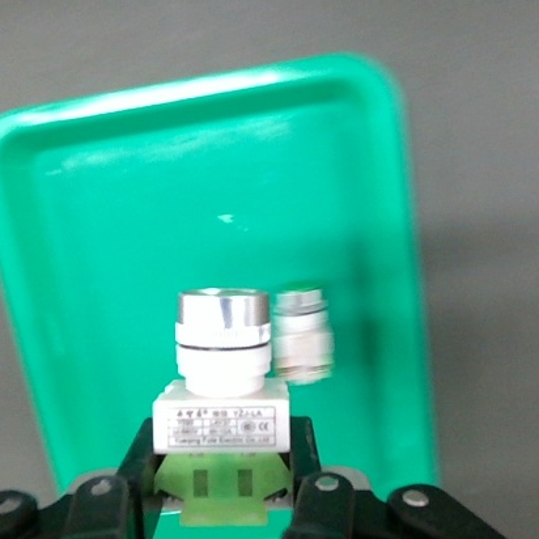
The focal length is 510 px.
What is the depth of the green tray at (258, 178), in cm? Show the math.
Physical size ~ 26.6 cm
Edges: (8, 306), (417, 269)
Apparent size = sqrt((417 - 8)**2 + (306 - 269)**2) = 411 px
Distance from the camera = focal length * physical size / apparent size = 510 * 26.6 / 411 = 33.0 cm
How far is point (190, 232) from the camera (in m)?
0.346
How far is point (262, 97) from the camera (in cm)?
30.9
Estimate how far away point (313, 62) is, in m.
0.294
